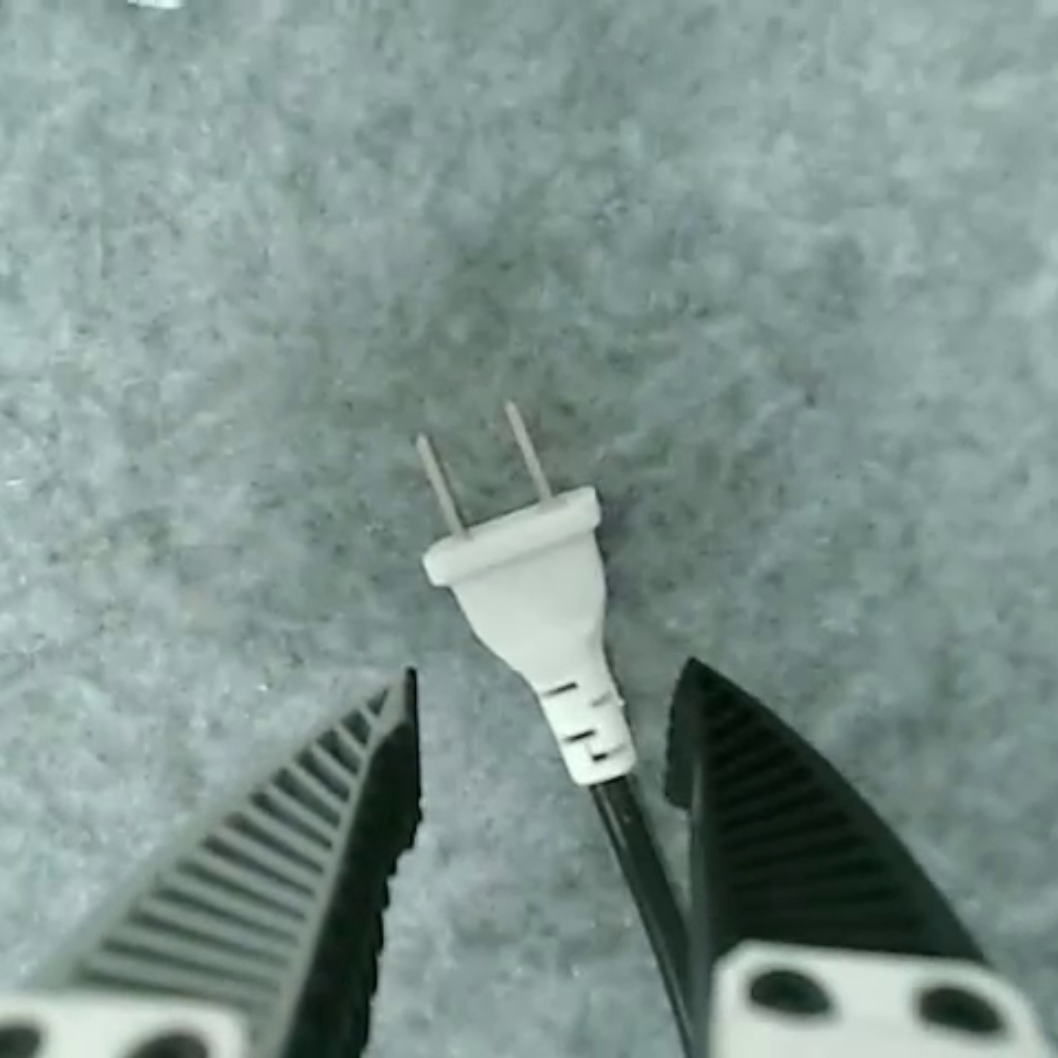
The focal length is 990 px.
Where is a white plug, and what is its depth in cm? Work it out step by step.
Location: (521, 571)
Endpoints: (461, 607), (605, 586)
Span in pixels = √((605 − 461)² + (607 − 586)²) = 146 px
Actual span ≈ 2.0 cm
Depth = focal length × actual span / span in pixels = 990 × 2.0 / 146 = 13.6 cm
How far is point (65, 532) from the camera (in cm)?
15.8
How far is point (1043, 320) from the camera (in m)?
0.135
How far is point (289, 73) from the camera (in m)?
0.148
